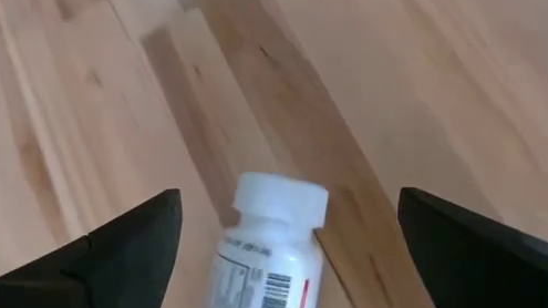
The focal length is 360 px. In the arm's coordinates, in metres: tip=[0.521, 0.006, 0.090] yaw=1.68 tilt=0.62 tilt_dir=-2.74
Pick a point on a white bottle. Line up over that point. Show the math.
White bottle: pixel (271, 257)
Going straight down, the gripper lands at: (307, 207)
Offset right in the image ~ -0.014 m
Offset up in the image ~ -0.019 m
Image right, in the arm's axes = (cos(yaw), sin(yaw)) = (cos(1.68), sin(1.68)) = (-0.109, 0.994)
Image up, in the arm's axes = (-sin(yaw), cos(yaw)) = (-0.994, -0.109)
Move = offset right * image right + offset up * image up = -0.014 * (-0.109, 0.994) + (-0.019) * (-0.994, -0.109) = (0.020, -0.012) m
Target = tip + move = (0.521, 0.006) + (0.020, -0.012) = (0.541, -0.006) m
Distance to move = sqrt(0.020**2 + (-0.012)**2) = 0.023 m
Lined up to begin with (within 0.02 m)? 0.023 >= 0.02, so no
